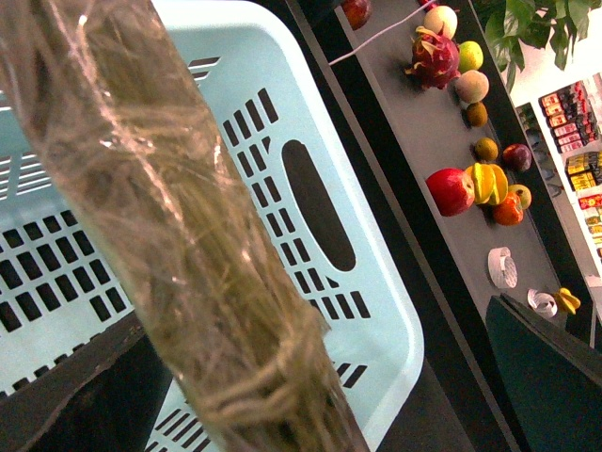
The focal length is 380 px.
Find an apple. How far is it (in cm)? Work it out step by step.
Position in the image: (450, 185)
Opposite edges: (443, 169), (463, 211)
Size in pixels = √((463 − 443)² + (211 − 169)²) = 47 px
True size ≈ 9.3 cm
Distance = focal length × true size ÷ size in pixels = 380 × 9.3 ÷ 47 = 75.2 cm
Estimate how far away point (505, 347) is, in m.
0.09
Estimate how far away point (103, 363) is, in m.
0.07
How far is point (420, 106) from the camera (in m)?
0.89
